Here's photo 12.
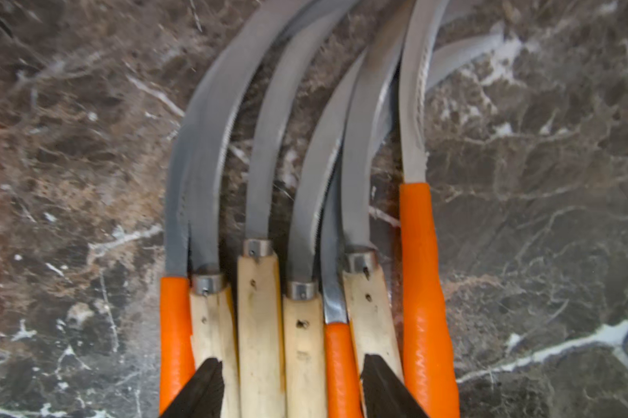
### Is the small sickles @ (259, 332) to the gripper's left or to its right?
The answer is left.

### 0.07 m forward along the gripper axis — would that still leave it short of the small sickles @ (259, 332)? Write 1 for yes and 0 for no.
0

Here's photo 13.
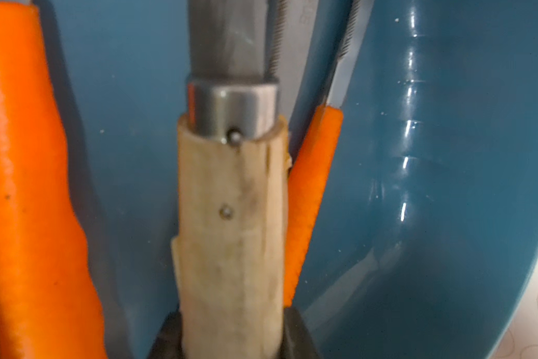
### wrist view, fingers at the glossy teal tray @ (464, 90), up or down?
In the picture, up.

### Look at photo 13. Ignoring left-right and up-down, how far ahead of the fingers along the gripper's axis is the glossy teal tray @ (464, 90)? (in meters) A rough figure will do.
About 0.09 m along the axis.

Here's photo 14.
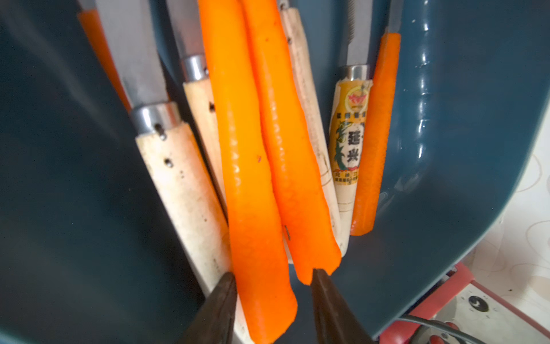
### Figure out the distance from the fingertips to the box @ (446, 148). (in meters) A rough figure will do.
0.18 m.

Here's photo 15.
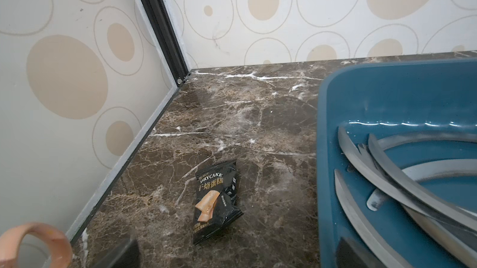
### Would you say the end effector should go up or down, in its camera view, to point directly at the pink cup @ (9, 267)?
Nudge it down.

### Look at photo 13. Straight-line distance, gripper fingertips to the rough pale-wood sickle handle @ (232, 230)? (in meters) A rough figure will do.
0.05 m from the fingertips.

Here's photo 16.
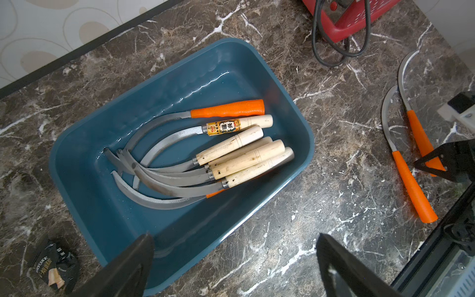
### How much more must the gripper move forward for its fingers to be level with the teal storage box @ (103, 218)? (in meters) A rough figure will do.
Around 0.12 m forward.

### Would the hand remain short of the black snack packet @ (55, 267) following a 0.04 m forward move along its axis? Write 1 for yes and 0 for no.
1

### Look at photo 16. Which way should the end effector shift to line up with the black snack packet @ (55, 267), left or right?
From what I can see, left.

